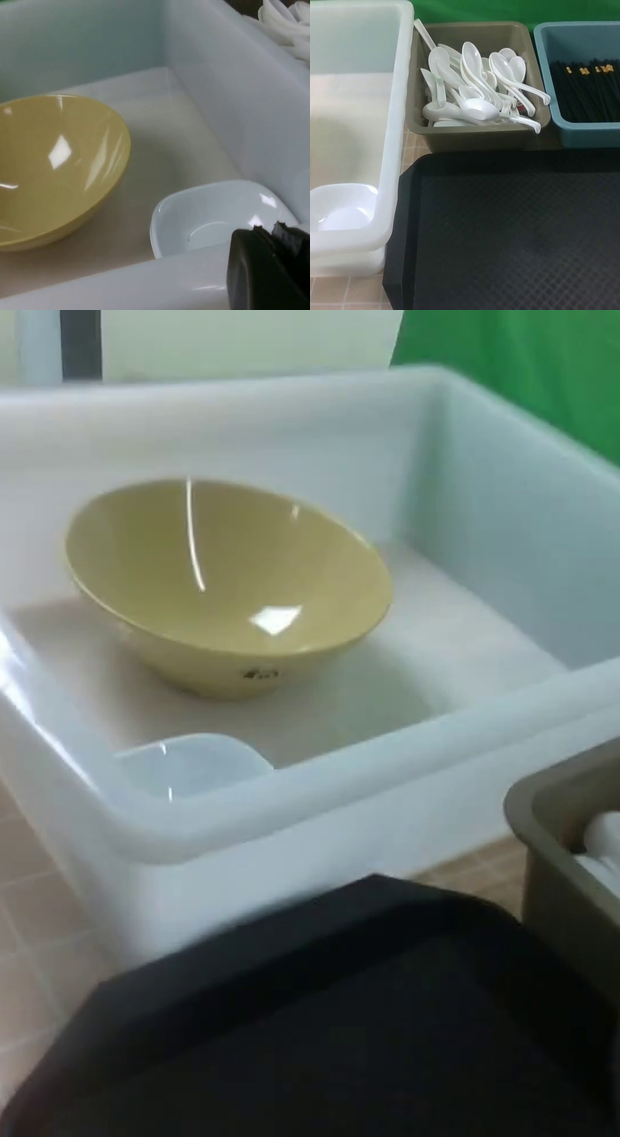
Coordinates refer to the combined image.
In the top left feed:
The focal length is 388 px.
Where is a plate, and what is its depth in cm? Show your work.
Location: (210, 215)
Edge pixels: (150, 229), (284, 203)
Apparent span = sqrt((284 - 150)^2 + (229 - 203)^2) = 136 px
Real span: about 12.6 cm
Distance from the camera = focal length * real span / apparent span = 388 * 12.6 / 136 = 35.9 cm
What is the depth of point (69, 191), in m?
0.450
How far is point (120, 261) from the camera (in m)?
0.389
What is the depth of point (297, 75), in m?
0.333
